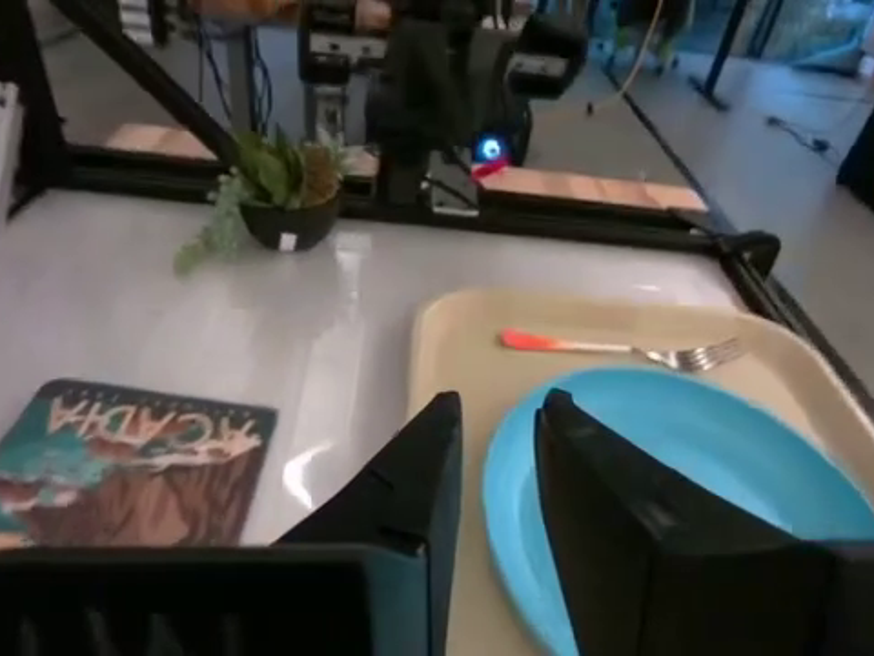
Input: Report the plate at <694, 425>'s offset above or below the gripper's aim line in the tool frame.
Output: You'd move 6.5 inches down.
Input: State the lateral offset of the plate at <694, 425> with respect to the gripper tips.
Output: It's 6.5 inches right.
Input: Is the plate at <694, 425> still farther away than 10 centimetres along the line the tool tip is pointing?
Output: Yes
